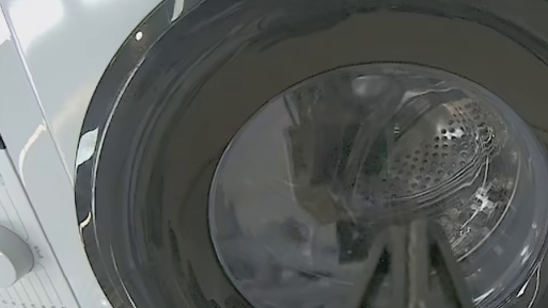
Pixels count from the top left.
**Determine whether point (226, 269) or point (135, 130) is closer to the camera.**
Point (135, 130)

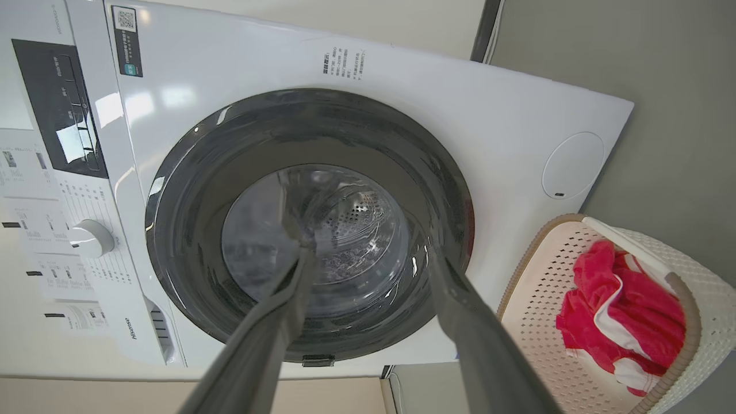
**Determine whether point (409, 66) or point (508, 255) is closer to the camera.**
Point (409, 66)

